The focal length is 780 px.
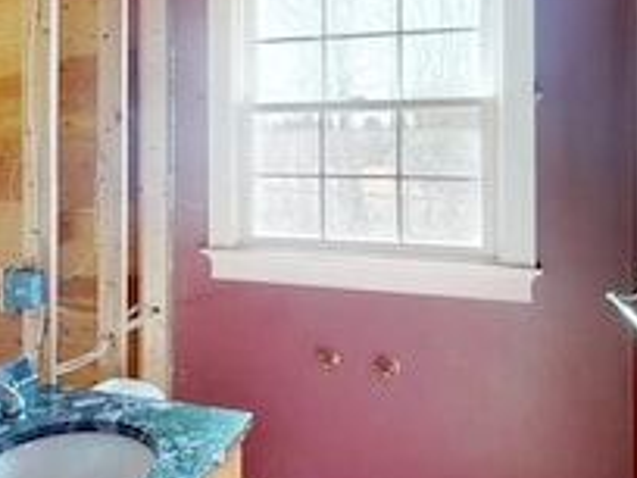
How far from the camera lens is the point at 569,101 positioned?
253 cm

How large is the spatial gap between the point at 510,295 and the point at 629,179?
467 millimetres

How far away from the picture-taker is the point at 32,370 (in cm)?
194

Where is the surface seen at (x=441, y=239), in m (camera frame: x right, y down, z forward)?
(0.37, 0.00, 2.68)

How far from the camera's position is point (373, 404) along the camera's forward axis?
106 inches

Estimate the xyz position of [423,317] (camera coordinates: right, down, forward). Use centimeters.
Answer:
(31, 26, 265)

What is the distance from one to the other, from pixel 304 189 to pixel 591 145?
89 cm

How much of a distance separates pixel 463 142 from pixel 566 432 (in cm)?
95

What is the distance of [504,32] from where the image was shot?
8.38 feet

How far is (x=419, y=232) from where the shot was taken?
8.81ft

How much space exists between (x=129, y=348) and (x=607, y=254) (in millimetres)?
1605

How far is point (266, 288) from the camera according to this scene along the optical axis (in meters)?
2.76

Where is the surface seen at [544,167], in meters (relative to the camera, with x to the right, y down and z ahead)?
(0.65, -0.21, 2.55)

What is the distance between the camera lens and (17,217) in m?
2.99

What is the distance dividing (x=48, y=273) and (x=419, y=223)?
48.5 inches

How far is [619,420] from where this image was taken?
8.36ft

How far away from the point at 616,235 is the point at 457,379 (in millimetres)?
634

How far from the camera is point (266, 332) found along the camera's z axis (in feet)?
9.09
